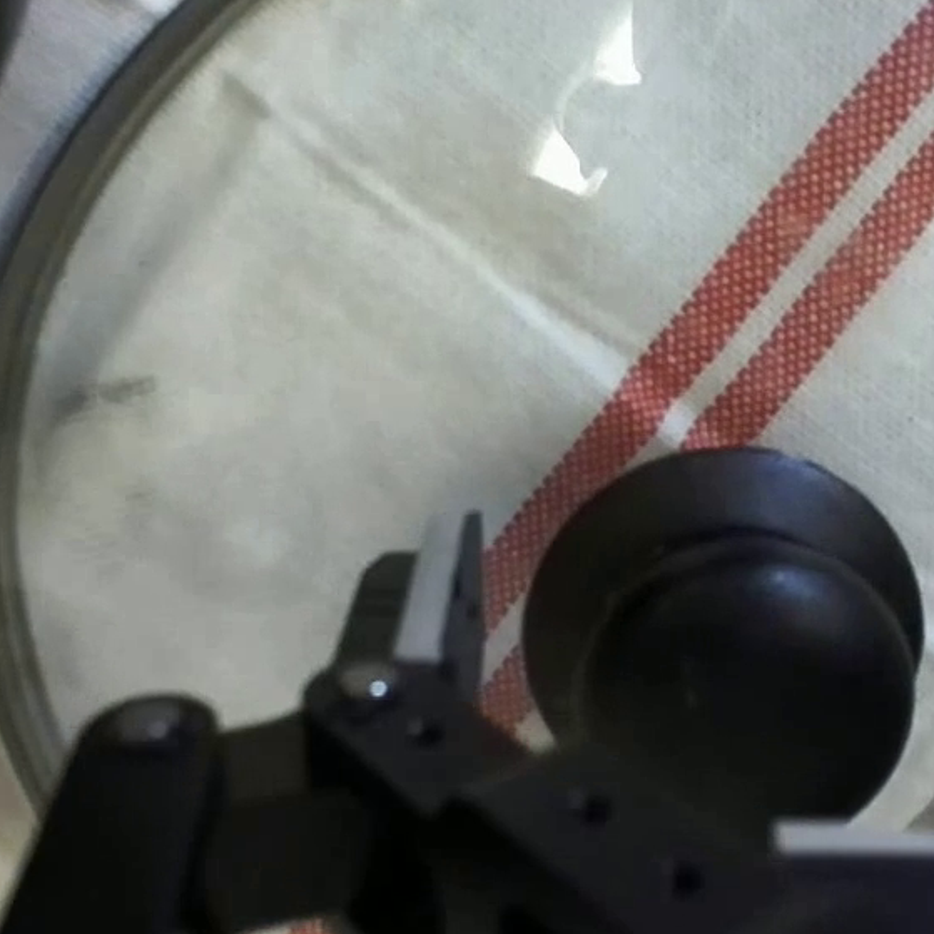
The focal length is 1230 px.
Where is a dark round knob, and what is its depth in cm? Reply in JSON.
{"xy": [724, 598], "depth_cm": 16.6}
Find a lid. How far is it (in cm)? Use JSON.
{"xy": [680, 134], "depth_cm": 19.8}
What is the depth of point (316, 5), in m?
0.192
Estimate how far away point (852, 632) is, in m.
0.166
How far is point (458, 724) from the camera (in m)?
0.110
